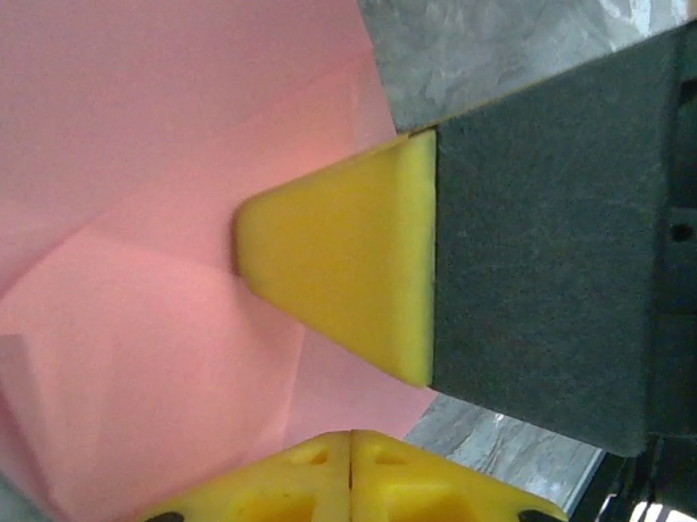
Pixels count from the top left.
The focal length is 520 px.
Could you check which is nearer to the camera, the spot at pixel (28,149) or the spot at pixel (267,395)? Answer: the spot at pixel (28,149)
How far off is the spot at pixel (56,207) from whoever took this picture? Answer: 7.3 cm
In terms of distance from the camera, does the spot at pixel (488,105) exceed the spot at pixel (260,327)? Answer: no
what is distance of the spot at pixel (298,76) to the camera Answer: 10.0 cm
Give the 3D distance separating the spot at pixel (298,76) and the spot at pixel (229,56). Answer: 1.6 cm
